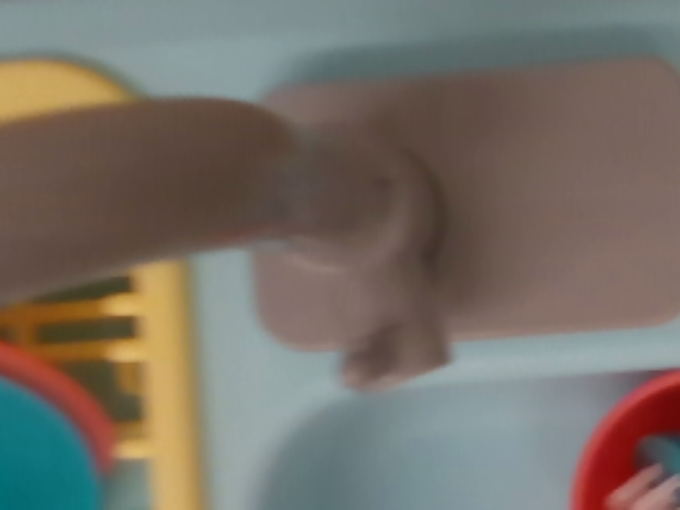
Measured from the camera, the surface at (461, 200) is 28 cm away.
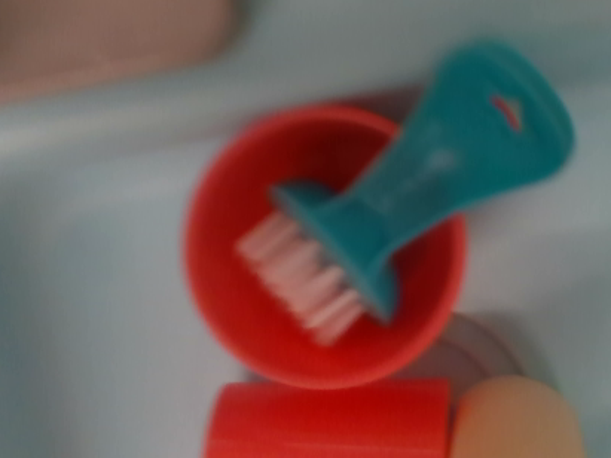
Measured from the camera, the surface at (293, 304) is 20 cm away.
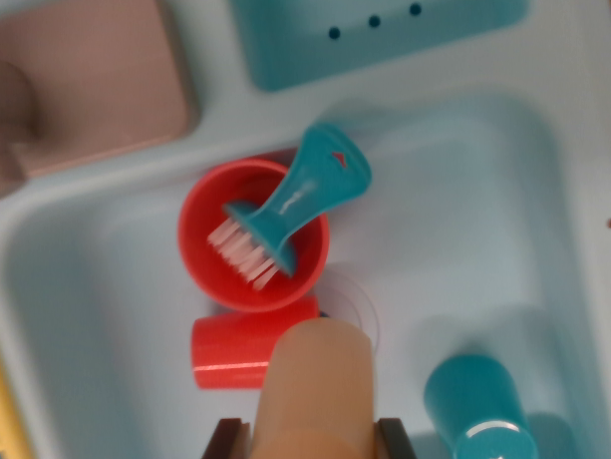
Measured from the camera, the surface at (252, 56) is 21 cm away.
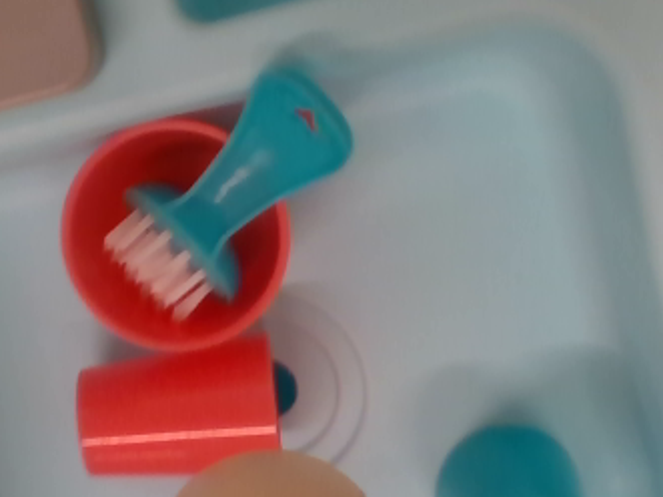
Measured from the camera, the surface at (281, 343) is 35 cm away.
